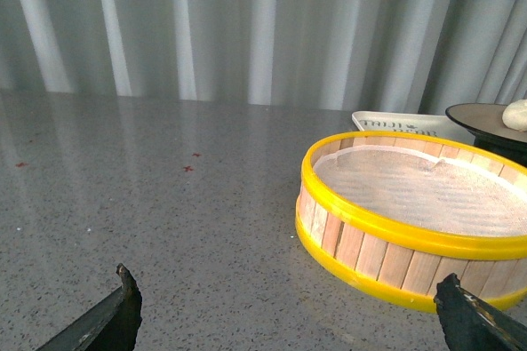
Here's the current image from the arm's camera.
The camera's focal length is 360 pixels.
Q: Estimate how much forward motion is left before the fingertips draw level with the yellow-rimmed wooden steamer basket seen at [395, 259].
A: 5.1 inches
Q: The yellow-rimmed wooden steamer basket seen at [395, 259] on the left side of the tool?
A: no
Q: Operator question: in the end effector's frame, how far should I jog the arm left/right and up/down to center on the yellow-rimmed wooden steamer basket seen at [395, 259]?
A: right 3.7 inches, down 3.4 inches
